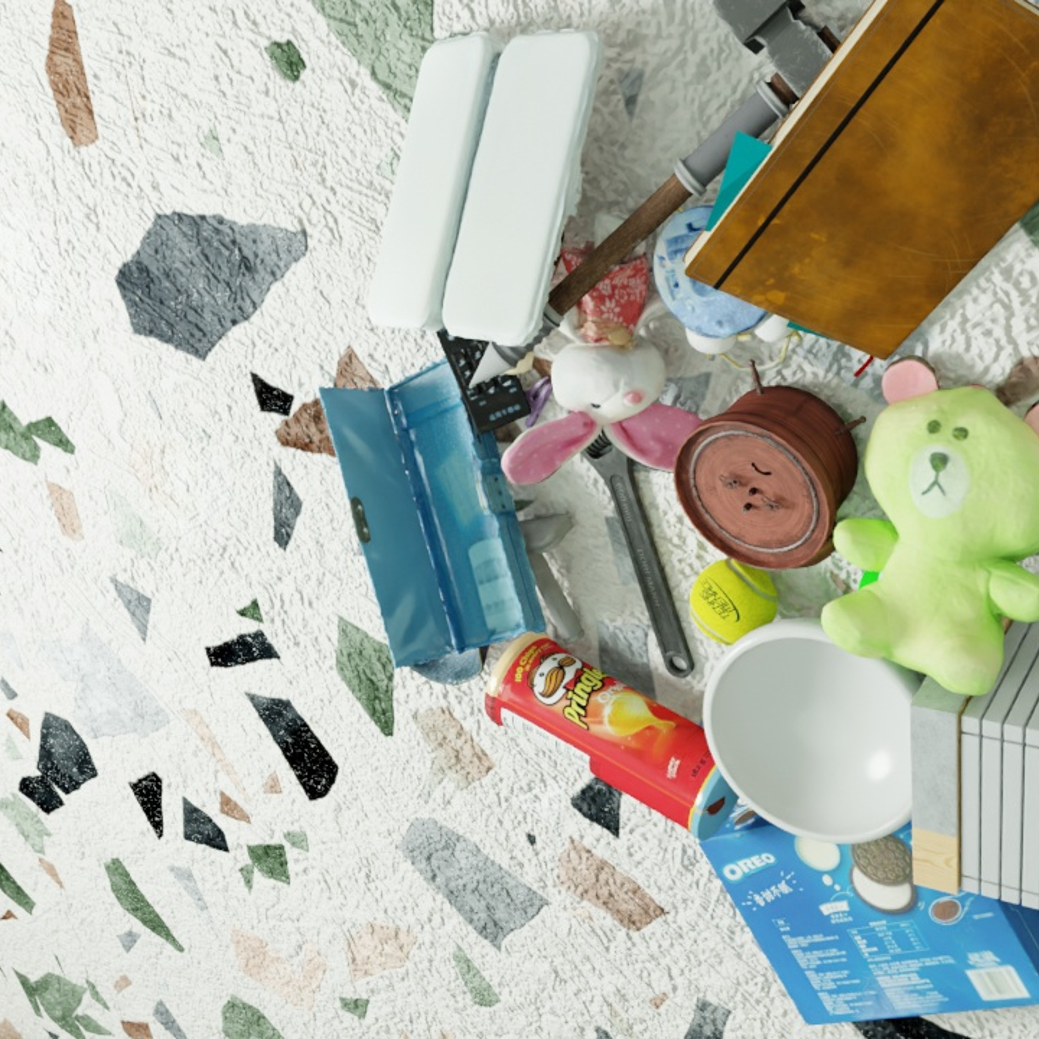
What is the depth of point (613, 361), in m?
0.893
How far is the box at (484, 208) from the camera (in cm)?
88.6
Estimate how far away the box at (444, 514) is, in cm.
103.4
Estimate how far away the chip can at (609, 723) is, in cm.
108.8
